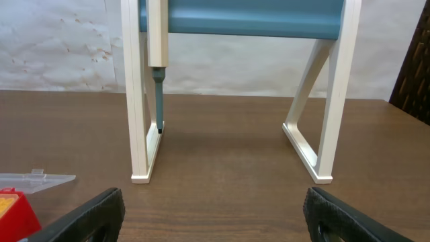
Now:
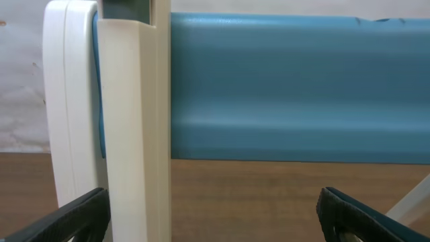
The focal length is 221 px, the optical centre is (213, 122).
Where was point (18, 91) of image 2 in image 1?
[50, 35]
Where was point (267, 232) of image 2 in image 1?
[228, 125]
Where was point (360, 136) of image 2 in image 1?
[247, 21]
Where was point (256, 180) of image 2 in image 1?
[226, 103]
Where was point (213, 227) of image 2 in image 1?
[194, 122]
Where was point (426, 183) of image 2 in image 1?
[305, 72]
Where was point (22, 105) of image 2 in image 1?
[53, 47]
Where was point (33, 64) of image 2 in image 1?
[63, 13]
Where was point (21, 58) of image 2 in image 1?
[54, 9]
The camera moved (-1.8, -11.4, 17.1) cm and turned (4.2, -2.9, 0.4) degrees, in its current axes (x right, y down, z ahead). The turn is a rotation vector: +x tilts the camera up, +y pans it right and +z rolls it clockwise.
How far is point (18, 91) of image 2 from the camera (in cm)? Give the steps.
Same point in image 1: (50, 35)
Lens distortion: small
Without the rotation = (50, 35) rotated by (-4.2, 2.9, -0.4) degrees = (70, 57)
Disparity in x = 70 - 18 = 52 px
Pixels from centre = 70 - 213 = -143 px
Depth = (focal length * move right - pixels from centre * move ahead) / disparity = (221 * (-1.8) - (-143) * 17.1) / 52 = (-397.8 - (-2445.3)) / 52 = 2047.5 / 52 = 39.4 cm
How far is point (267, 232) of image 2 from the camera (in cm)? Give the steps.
Same point in image 1: (228, 125)
Lens distortion: small
Without the rotation = (228, 125) rotated by (-4.2, 2.9, -0.4) degrees = (239, 141)
Disparity in y = 141 - 232 = -91 px
Pixels from centre = 141 - 122 = 19 px
Depth = (focal length * move down - pixels from centre * move ahead) / disparity = (221 * (-11.4) - 19 * 17.1) / (-91) = (-2519.4 - 324.9) / (-91) = -2844.3 / (-91) = 31.3 cm
